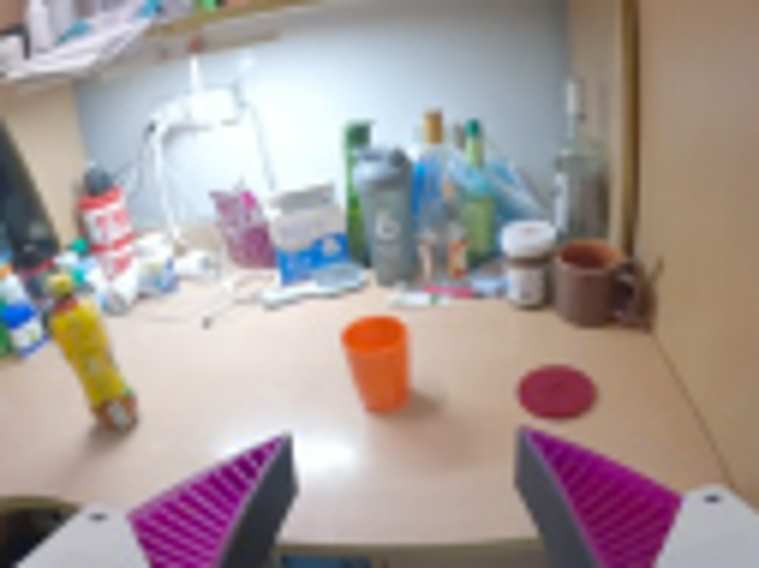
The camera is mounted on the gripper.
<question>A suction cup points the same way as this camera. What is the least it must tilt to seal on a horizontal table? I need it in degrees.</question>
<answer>Around 61 deg</answer>
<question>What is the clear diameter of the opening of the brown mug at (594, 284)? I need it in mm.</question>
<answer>Around 89 millimetres</answer>
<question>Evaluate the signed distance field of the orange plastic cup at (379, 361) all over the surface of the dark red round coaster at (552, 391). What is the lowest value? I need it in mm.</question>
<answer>Around 131 millimetres</answer>
